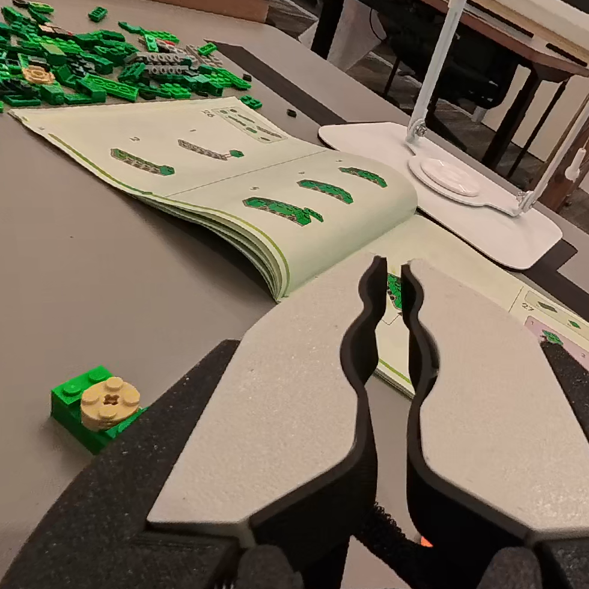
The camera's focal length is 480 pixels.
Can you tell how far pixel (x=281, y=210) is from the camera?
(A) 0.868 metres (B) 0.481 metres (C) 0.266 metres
C
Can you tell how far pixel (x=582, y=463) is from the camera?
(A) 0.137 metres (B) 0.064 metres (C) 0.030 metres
B
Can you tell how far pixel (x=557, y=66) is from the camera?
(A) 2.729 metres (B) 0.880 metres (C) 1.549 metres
C
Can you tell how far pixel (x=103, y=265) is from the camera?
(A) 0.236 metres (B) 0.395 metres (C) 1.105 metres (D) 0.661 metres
A
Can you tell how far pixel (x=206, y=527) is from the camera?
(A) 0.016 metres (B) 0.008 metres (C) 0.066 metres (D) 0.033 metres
C
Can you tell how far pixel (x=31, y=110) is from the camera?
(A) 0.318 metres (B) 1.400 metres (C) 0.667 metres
A
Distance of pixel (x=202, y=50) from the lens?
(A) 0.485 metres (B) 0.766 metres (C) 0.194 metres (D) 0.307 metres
A
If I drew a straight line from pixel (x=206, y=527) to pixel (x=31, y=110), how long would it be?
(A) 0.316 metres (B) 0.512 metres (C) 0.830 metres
A
